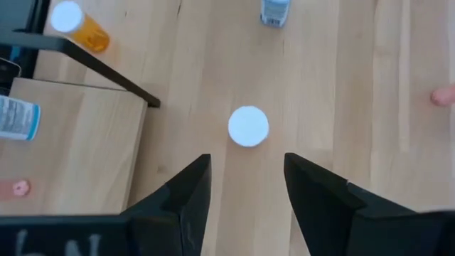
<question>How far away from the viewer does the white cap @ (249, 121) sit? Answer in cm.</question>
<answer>Approximately 25.3 centimeters</answer>
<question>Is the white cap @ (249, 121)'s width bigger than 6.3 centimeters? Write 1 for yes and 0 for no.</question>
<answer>0</answer>
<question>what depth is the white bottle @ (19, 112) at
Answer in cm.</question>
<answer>Approximately 27.8 centimeters</answer>
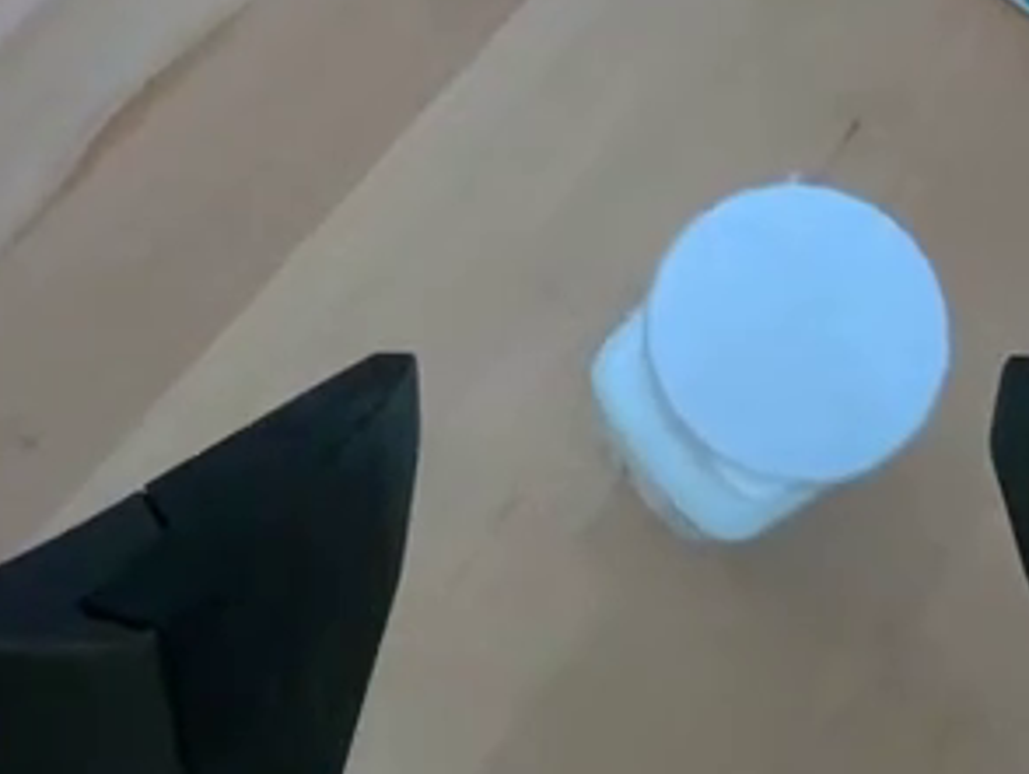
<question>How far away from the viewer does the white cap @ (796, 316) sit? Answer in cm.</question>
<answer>Approximately 14.6 centimeters</answer>
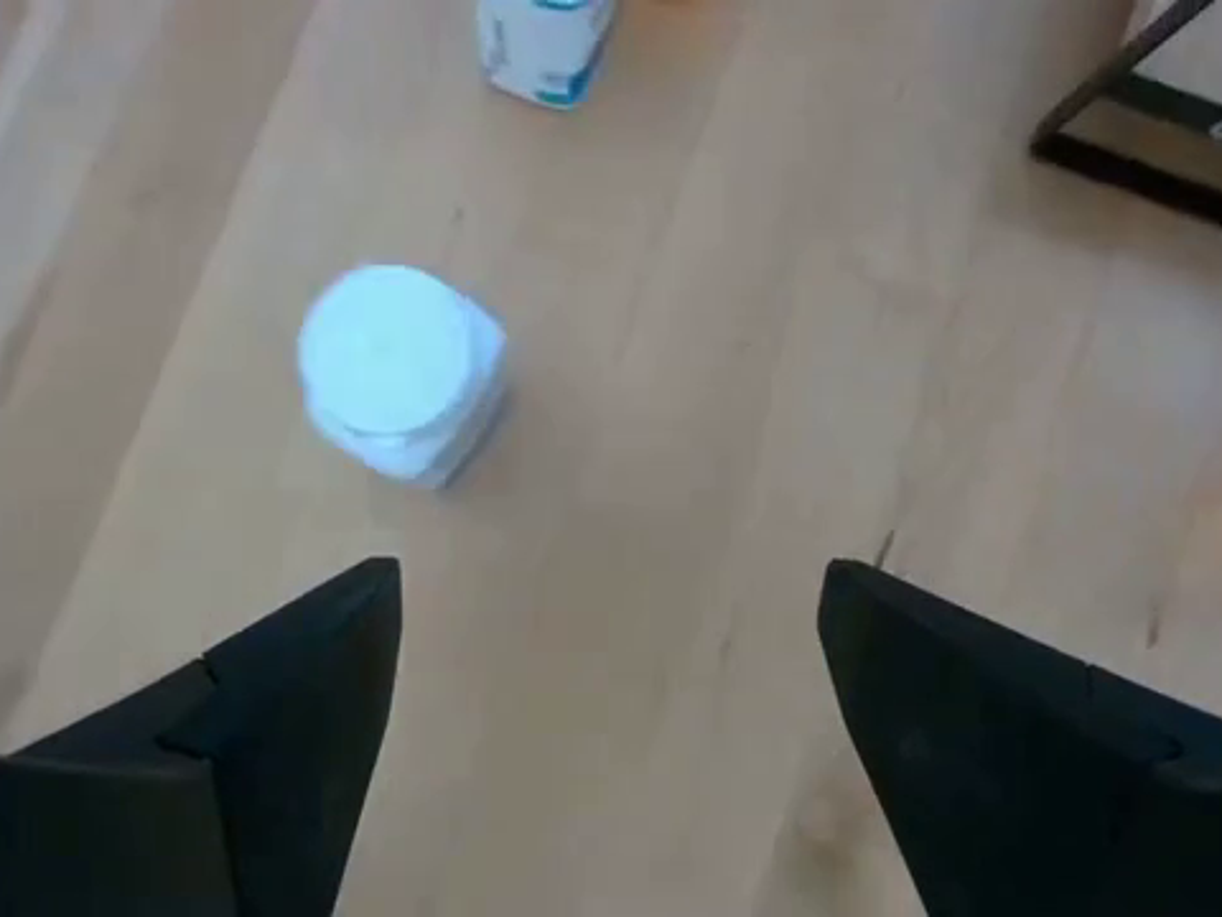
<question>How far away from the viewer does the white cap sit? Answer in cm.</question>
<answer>Approximately 18.5 centimeters</answer>
